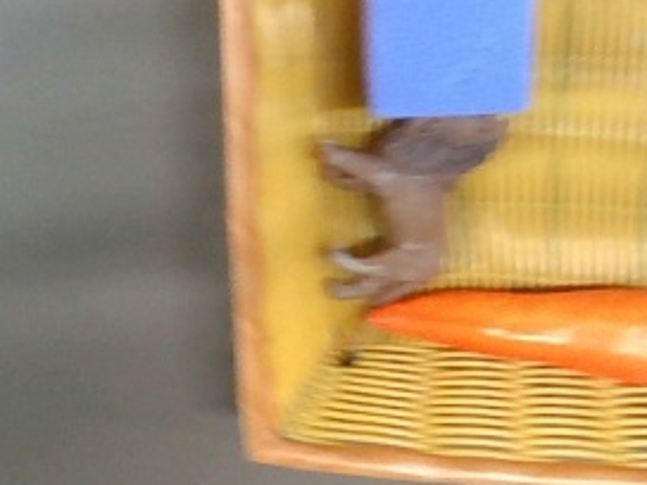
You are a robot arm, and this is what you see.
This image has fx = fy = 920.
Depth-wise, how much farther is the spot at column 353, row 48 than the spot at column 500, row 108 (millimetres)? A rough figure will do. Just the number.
56
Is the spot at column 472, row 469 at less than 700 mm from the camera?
yes
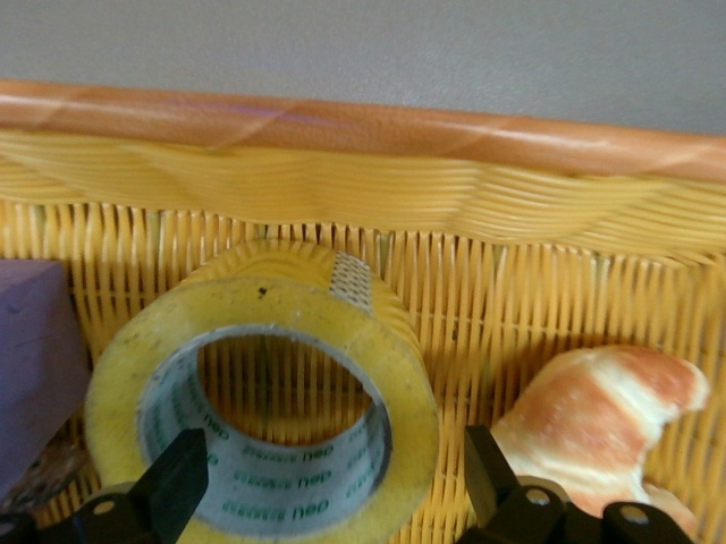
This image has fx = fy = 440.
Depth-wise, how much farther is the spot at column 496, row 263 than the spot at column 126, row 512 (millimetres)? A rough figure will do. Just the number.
72
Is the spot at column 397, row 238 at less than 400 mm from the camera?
yes
